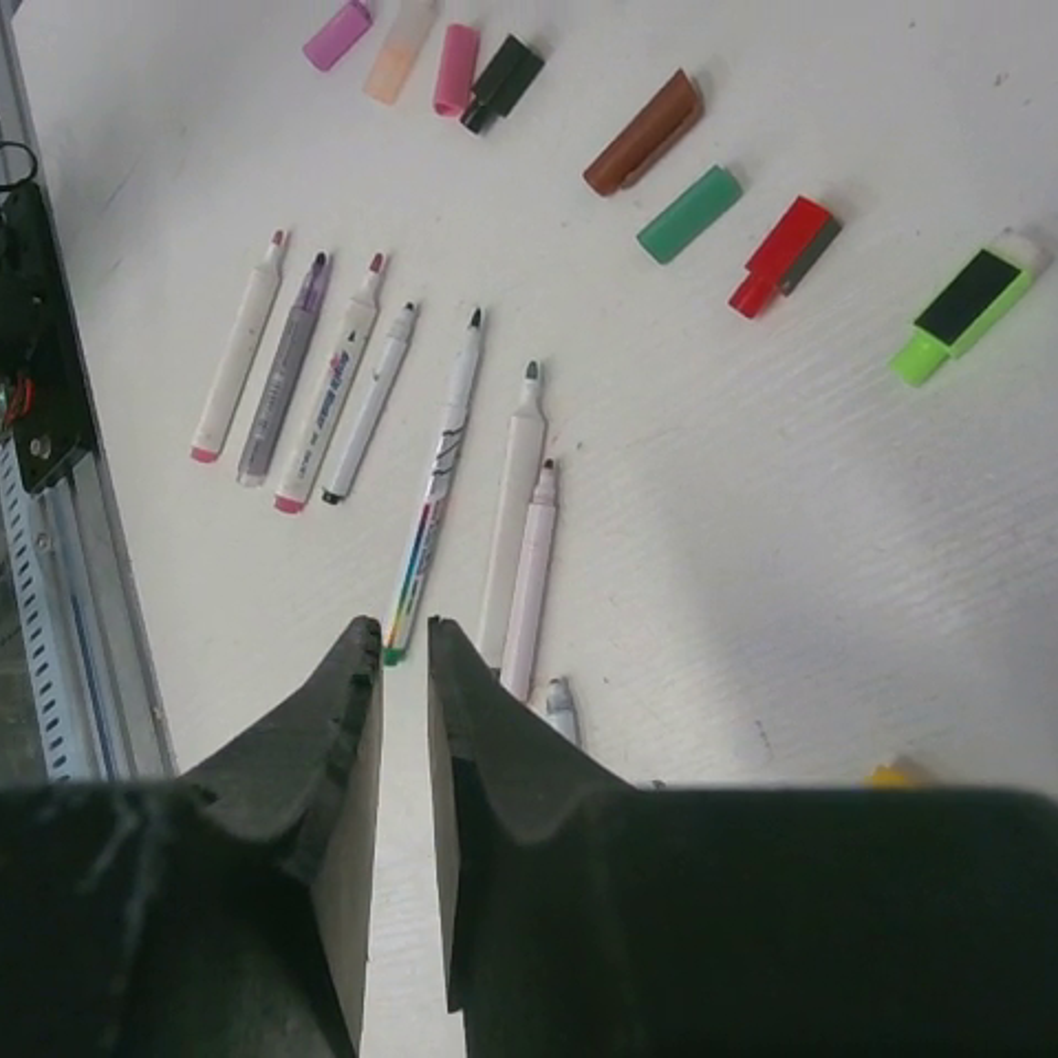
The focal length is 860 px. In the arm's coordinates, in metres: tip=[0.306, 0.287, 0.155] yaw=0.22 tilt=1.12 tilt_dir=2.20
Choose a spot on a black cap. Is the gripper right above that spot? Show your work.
Black cap: at (514, 67)
Where the gripper would land: (700, 627)
Offset right in the image ≈ -0.054 m
Offset up in the image ≈ 0.193 m
Image right, in the arm's axes = (cos(yaw), sin(yaw)) = (cos(0.22), sin(0.22)) = (0.976, 0.218)
Image up, in the arm's axes = (-sin(yaw), cos(yaw)) = (-0.218, 0.976)
Move = offset right × image right + offset up × image up = -0.054 × (0.976, 0.218) + 0.193 × (-0.218, 0.976) = (-0.095, 0.177) m
Goal = tip + move = (0.306, 0.287) + (-0.095, 0.177) = (0.211, 0.464) m
Distance to move = √((-0.095)² + 0.177²) = 0.201 m
Lined up (within 0.02 m)? 0.201 ≥ 0.02, so no
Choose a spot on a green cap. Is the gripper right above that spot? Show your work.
Green cap: at (922, 358)
Where the gripper would land: (700, 627)
Offset right in the image ≈ 0.064 m
Offset up in the image ≈ 0.069 m
Image right, in the arm's axes = (cos(yaw), sin(yaw)) = (cos(0.22), sin(0.22)) = (0.976, 0.218)
Image up, in the arm's axes = (-sin(yaw), cos(yaw)) = (-0.218, 0.976)
Move = offset right × image right + offset up × image up = 0.064 × (0.976, 0.218) + 0.069 × (-0.218, 0.976) = (0.047, 0.081) m
Goal = tip + move = (0.306, 0.287) + (0.047, 0.081) = (0.353, 0.368) m
Distance to move = √(0.047² + 0.081²) = 0.094 m
Lined up (within 0.02 m)? 0.094 ≥ 0.02, so no
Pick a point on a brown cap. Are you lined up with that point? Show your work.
Brown cap: at (677, 104)
Where the gripper would land: (700, 627)
Offset right in the image ≈ 0.003 m
Offset up in the image ≈ 0.159 m
Image right, in the arm's axes = (cos(yaw), sin(yaw)) = (cos(0.22), sin(0.22)) = (0.976, 0.218)
Image up, in the arm's axes = (-sin(yaw), cos(yaw)) = (-0.218, 0.976)
Move = offset right × image right + offset up × image up = 0.003 × (0.976, 0.218) + 0.159 × (-0.218, 0.976) = (-0.032, 0.156) m
Goal = tip + move = (0.306, 0.287) + (-0.032, 0.156) = (0.274, 0.443) m
Distance to move = √((-0.032)² + 0.156²) = 0.159 m
Lined up (within 0.02 m)? 0.159 ≥ 0.02, so no
